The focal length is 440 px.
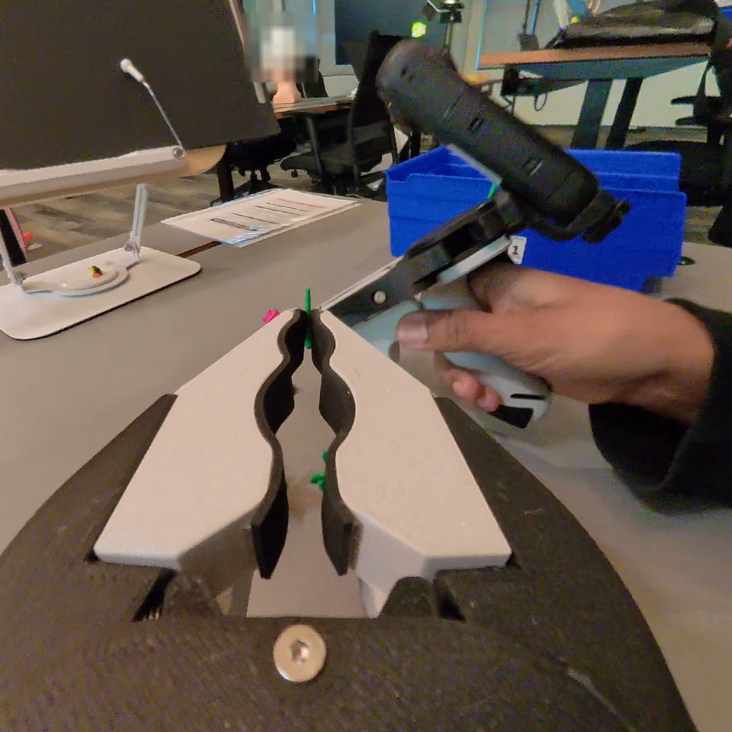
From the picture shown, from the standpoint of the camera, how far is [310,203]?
780 millimetres

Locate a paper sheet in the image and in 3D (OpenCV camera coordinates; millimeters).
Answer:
[260,211], at (-192, -275, 742)

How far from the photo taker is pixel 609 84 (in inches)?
59.49

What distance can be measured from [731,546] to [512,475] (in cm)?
22.9

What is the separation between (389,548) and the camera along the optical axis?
6.8cm

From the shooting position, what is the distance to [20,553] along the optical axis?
58 millimetres

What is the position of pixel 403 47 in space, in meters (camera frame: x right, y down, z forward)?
(0.015, -0.142, 0.194)

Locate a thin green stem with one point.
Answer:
(308,299)

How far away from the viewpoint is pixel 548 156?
0.654 feet

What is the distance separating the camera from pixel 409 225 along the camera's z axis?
52.7 cm

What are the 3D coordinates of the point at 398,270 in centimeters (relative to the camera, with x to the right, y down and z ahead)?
(1.3, -4.6, 20.8)

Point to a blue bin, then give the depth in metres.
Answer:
(638,247), 0.443 metres

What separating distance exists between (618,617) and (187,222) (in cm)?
76.0

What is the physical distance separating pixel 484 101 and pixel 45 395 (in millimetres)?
351

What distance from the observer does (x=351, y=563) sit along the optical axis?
0.075 m

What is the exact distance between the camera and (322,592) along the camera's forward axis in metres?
0.204
